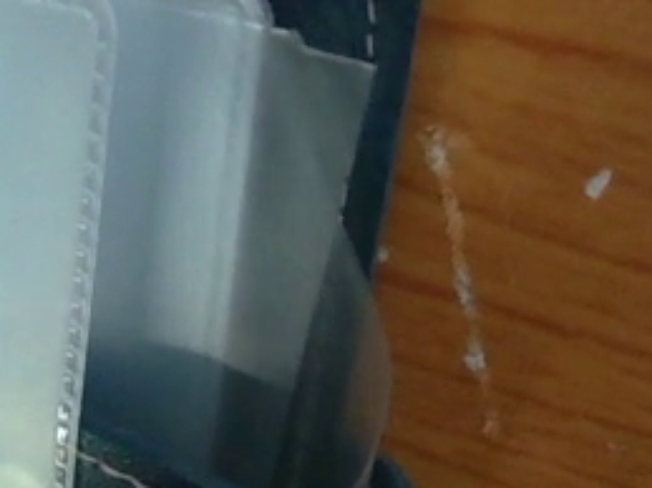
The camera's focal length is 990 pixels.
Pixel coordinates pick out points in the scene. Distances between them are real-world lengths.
Question: How far off is the spot at 41,315 from the spot at 547,315? Roughly is fine. Use a full sentence.
Answer: Taking depth into account, the spot at 547,315 and the spot at 41,315 are 0.04 meters apart.

Question: Find the depth of the spot at 310,54. Roughly is fine. Use a full sentence.
Answer: Measured from the camera, the spot at 310,54 is 0.08 meters away.

Question: I'd like the distance from the camera to the spot at 280,33. Roughly is fine. Use a full sentence.
Answer: The range from the camera to the spot at 280,33 is 0.08 meters.

Question: Say the depth of the spot at 512,443. Roughly is fine. Use a full sentence.
Answer: The image puts the spot at 512,443 at a depth of 0.09 meters.

